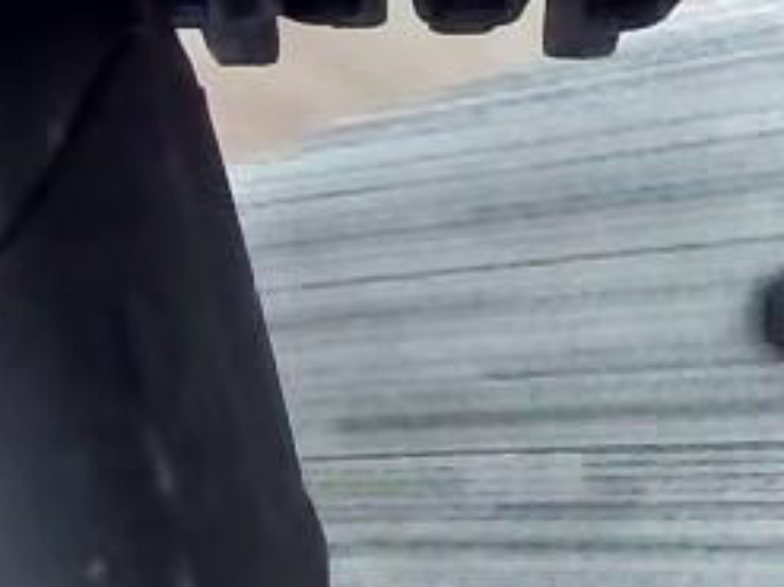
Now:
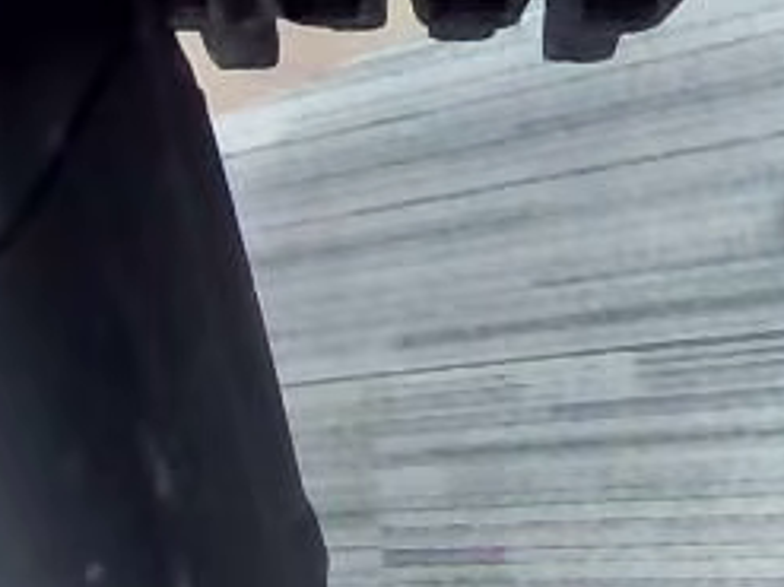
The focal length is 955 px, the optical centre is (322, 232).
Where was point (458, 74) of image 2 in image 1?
[416, 151]
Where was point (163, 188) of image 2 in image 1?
on the gripper
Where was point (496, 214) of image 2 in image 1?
[449, 300]
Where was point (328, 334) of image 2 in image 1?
hidden
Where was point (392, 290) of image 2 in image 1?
[339, 370]
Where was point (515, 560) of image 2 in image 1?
out of view
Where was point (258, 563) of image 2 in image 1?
on the gripper
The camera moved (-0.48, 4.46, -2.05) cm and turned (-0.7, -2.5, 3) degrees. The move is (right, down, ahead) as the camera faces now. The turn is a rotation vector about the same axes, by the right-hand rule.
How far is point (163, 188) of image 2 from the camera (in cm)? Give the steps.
In image 1: it moves with the camera, so can't triangulate
Depth by eye ≈ 6.4 cm
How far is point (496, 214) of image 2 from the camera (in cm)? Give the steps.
In image 1: (449, 300)
Lens distortion: small
With the camera's turn undone = (449, 300) rotated by (0.7, 2.5, -3) degrees = (495, 281)
Parallax in y = 281 − 214 = 67 px
Pixels from centre = 281 − 232 = 49 px
Depth = (focal length × move down − pixels from centre × move ahead) ÷ parallax = (955 × 4.46 − 49 × (-2.05)) ÷ 67 = (4259.3 − (-100.45)) ÷ 67 = 4359.75 ÷ 67 = 65.1 cm
